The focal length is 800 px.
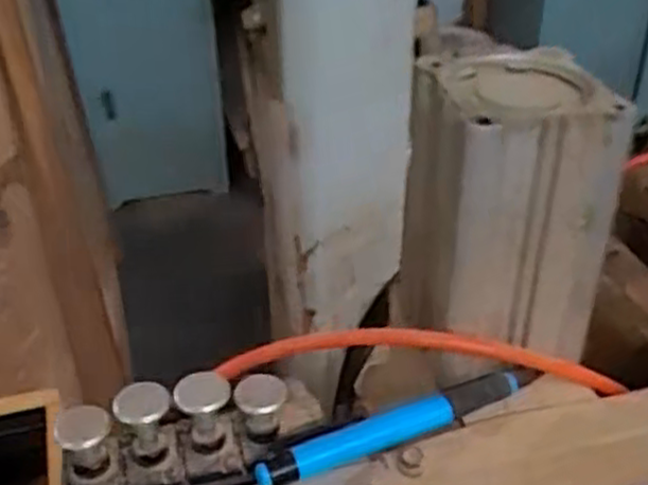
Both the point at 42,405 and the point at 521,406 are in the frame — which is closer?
the point at 521,406

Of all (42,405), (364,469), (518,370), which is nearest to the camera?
(364,469)

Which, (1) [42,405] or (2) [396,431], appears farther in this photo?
(1) [42,405]

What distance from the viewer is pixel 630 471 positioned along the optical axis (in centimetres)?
30.0

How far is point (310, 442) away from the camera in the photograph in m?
0.29

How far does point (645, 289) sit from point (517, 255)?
0.49 meters

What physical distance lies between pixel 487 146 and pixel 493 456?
120 mm

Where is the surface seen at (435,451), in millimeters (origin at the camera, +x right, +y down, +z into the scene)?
(42, 80, 302)

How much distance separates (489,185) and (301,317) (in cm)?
74.0

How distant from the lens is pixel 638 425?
313mm

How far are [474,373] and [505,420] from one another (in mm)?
23

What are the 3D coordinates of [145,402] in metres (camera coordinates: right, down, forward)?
(-0.062, 0.056, 0.285)

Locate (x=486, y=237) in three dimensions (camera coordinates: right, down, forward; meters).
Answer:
(0.061, -0.002, 0.301)

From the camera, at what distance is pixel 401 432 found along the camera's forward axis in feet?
1.00

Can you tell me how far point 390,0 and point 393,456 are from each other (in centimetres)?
52.8

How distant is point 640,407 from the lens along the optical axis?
0.32 meters

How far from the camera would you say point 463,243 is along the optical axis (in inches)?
11.95

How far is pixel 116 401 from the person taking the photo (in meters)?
0.29

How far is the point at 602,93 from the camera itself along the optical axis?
0.28 metres

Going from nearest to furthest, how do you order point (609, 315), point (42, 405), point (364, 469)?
point (364, 469) → point (609, 315) → point (42, 405)

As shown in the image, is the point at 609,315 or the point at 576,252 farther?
the point at 609,315

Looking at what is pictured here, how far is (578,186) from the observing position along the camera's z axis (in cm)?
28.5

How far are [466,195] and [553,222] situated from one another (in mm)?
37
